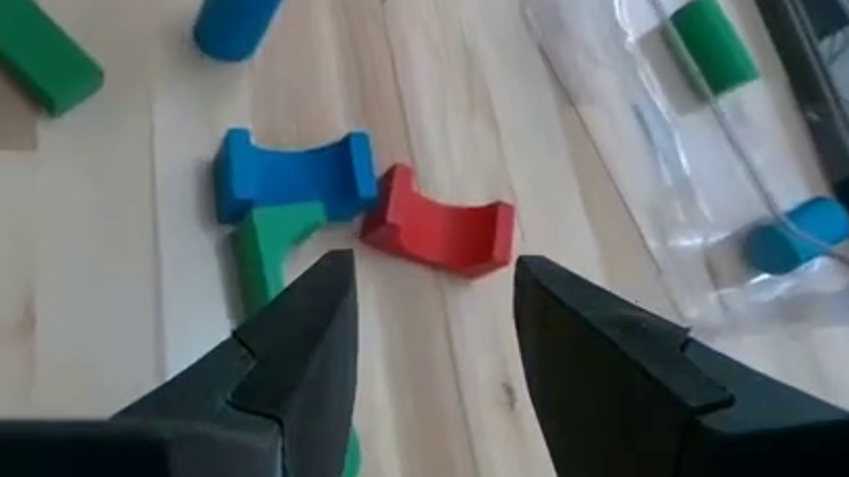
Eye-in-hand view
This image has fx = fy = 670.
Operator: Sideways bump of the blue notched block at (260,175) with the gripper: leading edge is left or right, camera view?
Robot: left
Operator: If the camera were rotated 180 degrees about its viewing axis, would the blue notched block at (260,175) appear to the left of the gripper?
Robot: no
